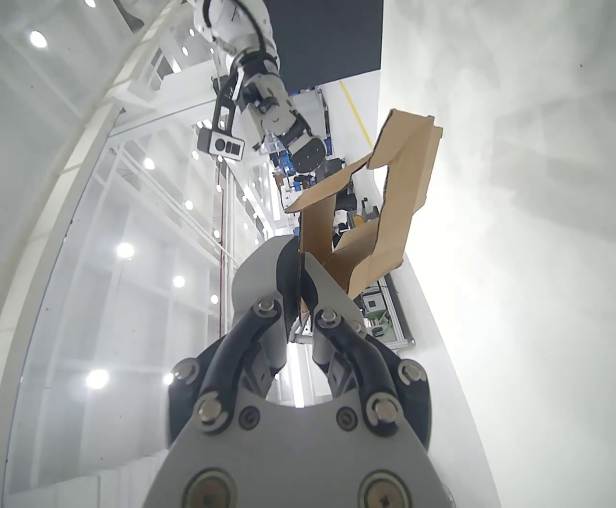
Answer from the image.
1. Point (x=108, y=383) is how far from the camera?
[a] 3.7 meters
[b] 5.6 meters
[a] 3.7 meters
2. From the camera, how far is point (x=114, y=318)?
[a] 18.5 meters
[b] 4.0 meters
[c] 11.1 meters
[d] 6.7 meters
[b] 4.0 meters
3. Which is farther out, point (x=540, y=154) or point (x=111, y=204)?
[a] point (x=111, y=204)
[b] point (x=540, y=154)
[a] point (x=111, y=204)
